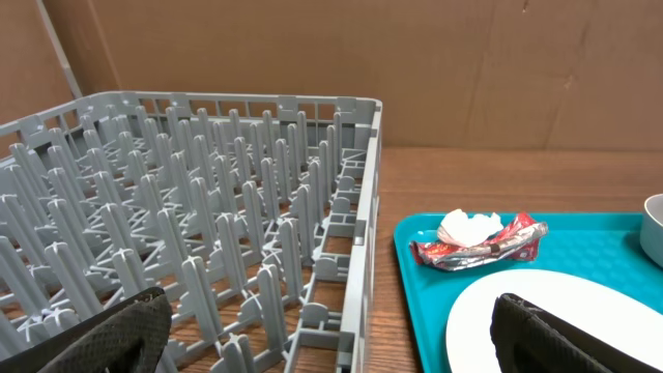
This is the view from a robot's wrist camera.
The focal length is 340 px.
How far does the hand have to reach forward to get level with the teal tray at column 591, row 249? Round it. Say it as you would aloud. Answer: Twenty-three centimetres
How far does the hand have to reach forward to get level with the white plate at column 585, row 304? Round it. Say it as you would aloud. Answer: Fourteen centimetres
Which way, and how far, should the hand shift sideways to be centered on the white plate at column 585, row 304? Round it. Say it as you would aloud. Answer: Twenty-one centimetres right
